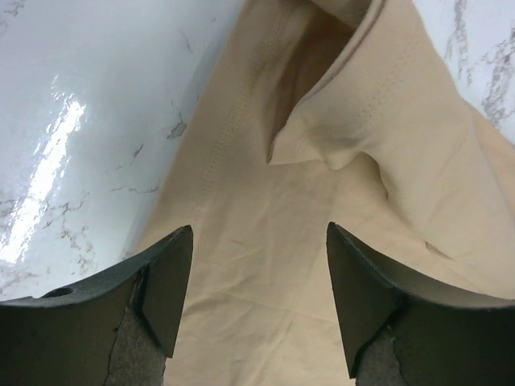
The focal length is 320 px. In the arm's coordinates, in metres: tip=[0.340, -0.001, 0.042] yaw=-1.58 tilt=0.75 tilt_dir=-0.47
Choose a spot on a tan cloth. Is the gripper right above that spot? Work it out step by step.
Tan cloth: at (247, 216)
Going straight down, the gripper lands at: (237, 215)
Gap right in the image ≈ 0.006 m
Gap up in the image ≈ -0.001 m
Image right, in the arm's axes = (cos(yaw), sin(yaw)) = (cos(-1.58), sin(-1.58)) = (-0.009, -1.000)
Image up, in the arm's axes = (-sin(yaw), cos(yaw)) = (1.000, -0.009)
Move = gap right * image right + gap up * image up = 0.006 * (-0.009, -1.000) + (-0.001) * (1.000, -0.009) = (-0.001, -0.006) m
New position = tip + move = (0.340, -0.001) + (-0.001, -0.006) = (0.339, -0.007) m
Length of the move = sqrt((-0.001)^2 + (-0.006)^2) = 0.006 m
Lined up (within 0.02 m)? 0.006 < 0.02, so yes
